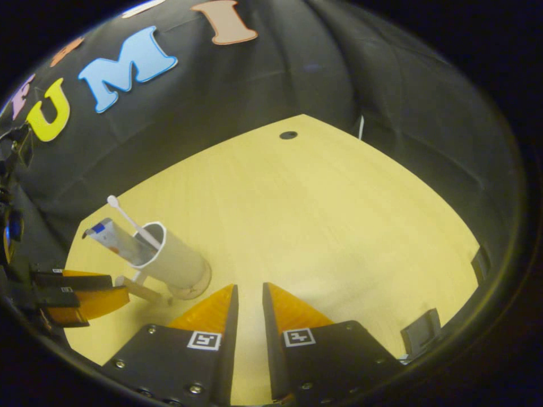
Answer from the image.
Measure how far the wooden desktop at (325,225) and the point at (388,237) are from each other. Use m. No need to be exact. Reply in plain English.
It's about 0.11 m.

Checking: how far is the point at (320,291) from my camera right now in m? No need to be exact. Reply in plain English.
0.21 m.

Tell me how far into the scene the wooden desktop at (325,225) sits, measured from the camera. Use m. No need to be exact. Reply in plain English.
Maybe 0.28 m.

Range to the cup at (175,261) in m? No need to be exact. Reply in plain English.
The depth is 0.19 m.

